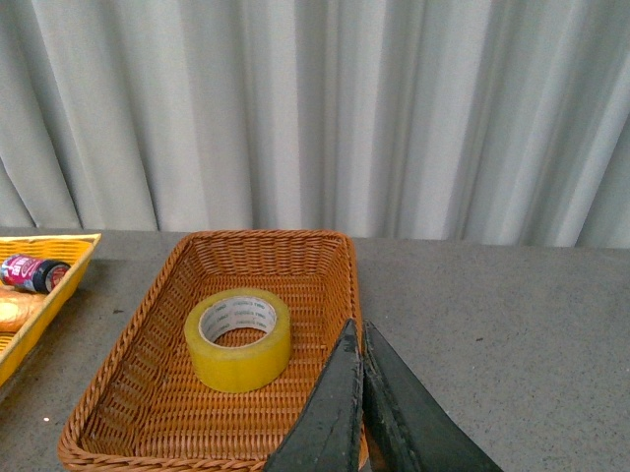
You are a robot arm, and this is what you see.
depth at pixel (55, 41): 0.531 metres.
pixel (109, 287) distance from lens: 0.575 metres.
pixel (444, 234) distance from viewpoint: 0.692 metres.
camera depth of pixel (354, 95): 0.599 metres.
